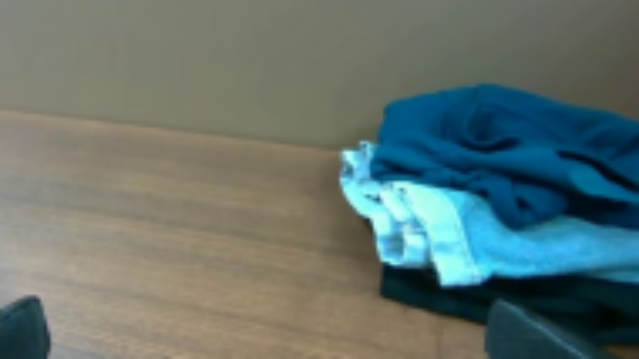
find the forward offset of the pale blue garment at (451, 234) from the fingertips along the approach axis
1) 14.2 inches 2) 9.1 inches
2)
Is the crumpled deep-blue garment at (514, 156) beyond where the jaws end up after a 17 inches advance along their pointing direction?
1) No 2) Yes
1)
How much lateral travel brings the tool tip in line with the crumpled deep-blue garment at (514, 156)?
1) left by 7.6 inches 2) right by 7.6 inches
2)
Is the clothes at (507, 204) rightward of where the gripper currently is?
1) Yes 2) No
1)
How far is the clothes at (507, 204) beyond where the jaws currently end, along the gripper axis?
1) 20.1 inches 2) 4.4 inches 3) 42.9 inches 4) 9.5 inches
4)
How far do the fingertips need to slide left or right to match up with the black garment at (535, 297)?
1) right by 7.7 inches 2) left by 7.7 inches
1)
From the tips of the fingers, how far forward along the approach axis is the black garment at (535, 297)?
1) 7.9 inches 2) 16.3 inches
1)
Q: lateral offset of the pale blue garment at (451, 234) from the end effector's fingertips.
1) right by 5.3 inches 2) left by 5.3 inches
1)
